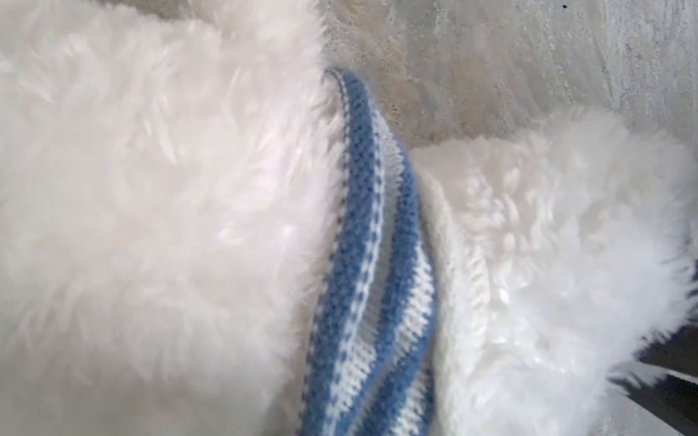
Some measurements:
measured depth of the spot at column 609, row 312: 14.3 cm.
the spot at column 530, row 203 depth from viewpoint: 13.8 cm.
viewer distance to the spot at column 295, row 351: 10.9 cm.
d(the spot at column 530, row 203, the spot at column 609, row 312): 3.3 cm.
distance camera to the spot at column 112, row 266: 9.6 cm.
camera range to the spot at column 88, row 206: 9.4 cm.
